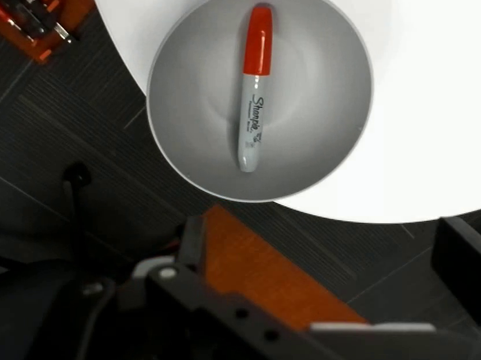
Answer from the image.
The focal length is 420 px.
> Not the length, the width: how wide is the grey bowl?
16.8 centimeters.
